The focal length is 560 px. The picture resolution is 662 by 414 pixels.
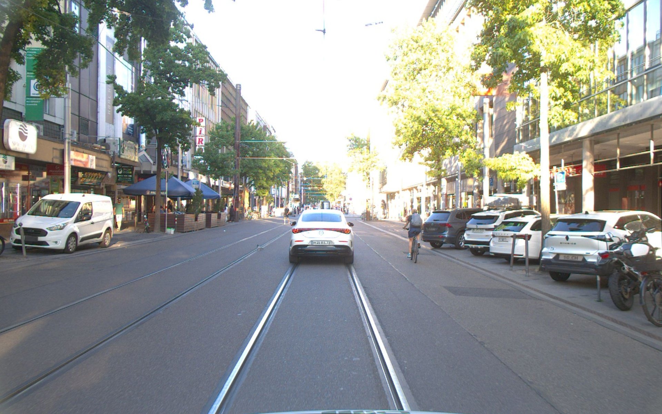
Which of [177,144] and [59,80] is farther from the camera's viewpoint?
[177,144]

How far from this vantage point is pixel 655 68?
52.7 ft

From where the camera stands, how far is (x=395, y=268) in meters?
14.8

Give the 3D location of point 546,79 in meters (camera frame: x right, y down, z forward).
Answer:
(5.71, -3.22, 15.13)

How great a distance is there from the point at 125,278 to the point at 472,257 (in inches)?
469

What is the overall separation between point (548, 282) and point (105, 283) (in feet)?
32.2

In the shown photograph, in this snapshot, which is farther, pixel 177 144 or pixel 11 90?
pixel 177 144

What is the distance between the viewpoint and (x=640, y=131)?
1861cm

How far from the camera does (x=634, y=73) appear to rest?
17336mm

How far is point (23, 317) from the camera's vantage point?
7768 mm

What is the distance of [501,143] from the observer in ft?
99.6

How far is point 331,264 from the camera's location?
1521 centimetres

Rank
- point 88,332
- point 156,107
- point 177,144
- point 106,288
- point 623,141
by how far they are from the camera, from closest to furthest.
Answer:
1. point 88,332
2. point 106,288
3. point 623,141
4. point 156,107
5. point 177,144

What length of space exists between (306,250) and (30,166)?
1699cm

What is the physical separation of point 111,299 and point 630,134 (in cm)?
1757

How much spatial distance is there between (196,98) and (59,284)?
156ft

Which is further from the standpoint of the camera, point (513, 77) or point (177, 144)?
point (177, 144)

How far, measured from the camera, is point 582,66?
1422 cm

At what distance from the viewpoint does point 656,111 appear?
52.4 feet

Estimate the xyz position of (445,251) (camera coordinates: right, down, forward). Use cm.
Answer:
(440, 182, 2235)

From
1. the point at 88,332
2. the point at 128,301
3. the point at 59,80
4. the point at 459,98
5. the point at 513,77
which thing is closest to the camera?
the point at 88,332

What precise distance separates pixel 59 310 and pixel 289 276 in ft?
18.3

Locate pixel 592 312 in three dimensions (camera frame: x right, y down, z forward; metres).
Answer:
(4.25, 1.72, 9.23)
